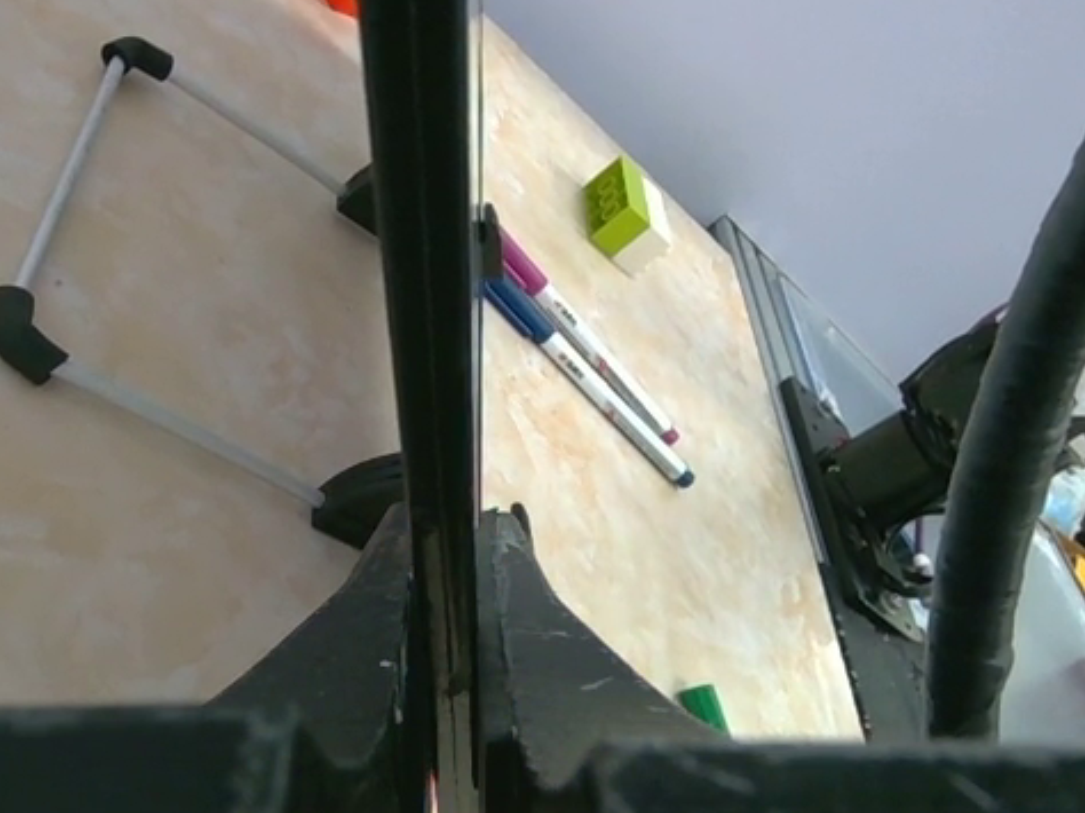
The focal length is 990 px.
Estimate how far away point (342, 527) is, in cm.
28.2
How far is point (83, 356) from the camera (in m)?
0.256
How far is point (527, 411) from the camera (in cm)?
41.5
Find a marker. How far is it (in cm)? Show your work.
Position in the image: (587, 379)
Edges: (492, 283), (691, 482)
Size in pixels = sqrt((691 - 492)^2 + (482 - 283)^2) = 281 px
Real size ≈ 13.7 cm
Depth = focal length * real size / size in pixels = 990 * 13.7 / 281 = 48.3 cm
